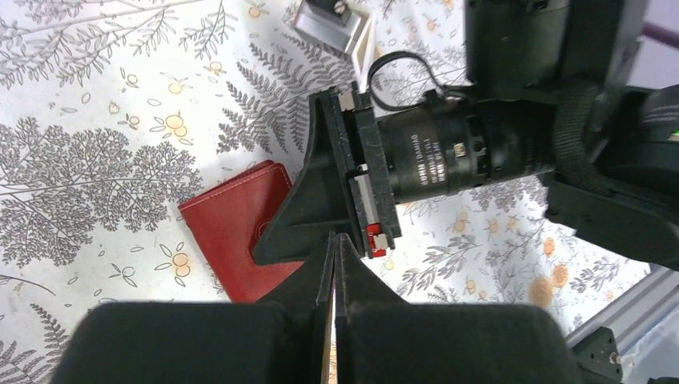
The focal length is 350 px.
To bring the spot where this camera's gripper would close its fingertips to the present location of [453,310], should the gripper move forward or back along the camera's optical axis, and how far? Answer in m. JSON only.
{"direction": "back", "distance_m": 0.116}

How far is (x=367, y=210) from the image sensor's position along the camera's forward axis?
7.66 inches

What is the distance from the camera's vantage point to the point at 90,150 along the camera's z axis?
0.217 meters

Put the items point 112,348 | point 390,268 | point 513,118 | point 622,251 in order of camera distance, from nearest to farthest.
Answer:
point 112,348, point 622,251, point 513,118, point 390,268

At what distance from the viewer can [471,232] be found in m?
0.349

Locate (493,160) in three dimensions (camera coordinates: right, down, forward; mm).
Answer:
(83, -19, 187)

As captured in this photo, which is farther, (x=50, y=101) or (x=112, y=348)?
(x=50, y=101)

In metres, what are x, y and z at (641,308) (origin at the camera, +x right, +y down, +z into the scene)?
(0.417, 0.157, 0.473)

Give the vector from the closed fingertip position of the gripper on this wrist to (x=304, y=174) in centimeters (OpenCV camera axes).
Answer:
(-2.0, -3.2, 6.1)

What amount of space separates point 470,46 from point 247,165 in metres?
0.170

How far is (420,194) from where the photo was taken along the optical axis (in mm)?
203

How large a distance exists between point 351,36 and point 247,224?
138 mm

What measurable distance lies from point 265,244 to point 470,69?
162mm

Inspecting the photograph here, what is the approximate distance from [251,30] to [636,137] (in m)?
0.253

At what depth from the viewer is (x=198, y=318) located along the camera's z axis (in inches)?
1.28

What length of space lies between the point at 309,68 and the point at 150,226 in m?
0.171

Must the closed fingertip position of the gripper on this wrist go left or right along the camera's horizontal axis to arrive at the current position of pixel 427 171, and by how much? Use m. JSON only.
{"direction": "right", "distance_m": 0.050}

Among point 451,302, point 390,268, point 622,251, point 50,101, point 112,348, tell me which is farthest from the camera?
point 451,302

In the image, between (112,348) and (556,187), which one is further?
(556,187)

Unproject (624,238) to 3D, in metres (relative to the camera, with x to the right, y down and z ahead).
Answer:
(0.125, 0.019, 0.150)

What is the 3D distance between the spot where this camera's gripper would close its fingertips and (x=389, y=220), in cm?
5.1

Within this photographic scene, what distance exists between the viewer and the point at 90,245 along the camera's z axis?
214 millimetres

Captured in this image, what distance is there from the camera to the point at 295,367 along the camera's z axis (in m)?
0.049

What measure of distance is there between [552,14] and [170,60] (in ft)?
0.758

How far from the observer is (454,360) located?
0.099 feet

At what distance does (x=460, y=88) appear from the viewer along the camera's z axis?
0.199 meters

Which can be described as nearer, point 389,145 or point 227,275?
point 389,145
